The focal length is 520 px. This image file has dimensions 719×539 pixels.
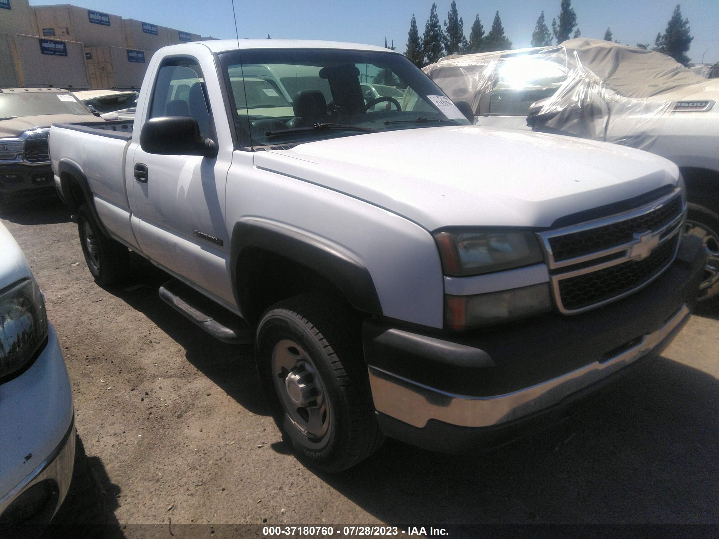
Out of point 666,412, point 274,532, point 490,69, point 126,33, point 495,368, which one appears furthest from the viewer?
point 126,33

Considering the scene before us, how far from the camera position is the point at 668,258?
2.28 meters

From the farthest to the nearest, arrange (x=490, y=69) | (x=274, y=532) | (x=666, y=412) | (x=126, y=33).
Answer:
(x=126, y=33)
(x=490, y=69)
(x=666, y=412)
(x=274, y=532)

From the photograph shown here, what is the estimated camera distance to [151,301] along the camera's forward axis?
4.52 meters

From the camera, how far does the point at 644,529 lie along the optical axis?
2.02m

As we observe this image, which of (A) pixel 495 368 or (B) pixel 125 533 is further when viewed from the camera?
(B) pixel 125 533

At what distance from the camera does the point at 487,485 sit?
7.54ft

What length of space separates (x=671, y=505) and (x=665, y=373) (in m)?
1.15

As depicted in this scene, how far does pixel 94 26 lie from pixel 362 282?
34.2 meters

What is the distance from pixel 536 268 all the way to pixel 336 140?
125 cm

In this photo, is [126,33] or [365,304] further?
[126,33]

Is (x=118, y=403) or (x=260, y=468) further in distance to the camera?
(x=118, y=403)

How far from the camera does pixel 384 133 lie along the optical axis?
2697 millimetres

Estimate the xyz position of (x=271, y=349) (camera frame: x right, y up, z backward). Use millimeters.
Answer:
(-410, -372, -2406)

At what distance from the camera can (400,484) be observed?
91.0 inches

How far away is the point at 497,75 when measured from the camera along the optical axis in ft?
17.5

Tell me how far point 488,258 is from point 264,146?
131 centimetres

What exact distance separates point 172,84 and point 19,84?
26.4 meters

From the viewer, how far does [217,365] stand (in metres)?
3.41

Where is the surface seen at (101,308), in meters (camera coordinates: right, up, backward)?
(-2.19, -0.33, -4.38)

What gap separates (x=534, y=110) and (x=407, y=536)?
384 centimetres

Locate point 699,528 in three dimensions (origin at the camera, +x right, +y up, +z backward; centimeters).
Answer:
(133, -101, -201)

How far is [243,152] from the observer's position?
242cm
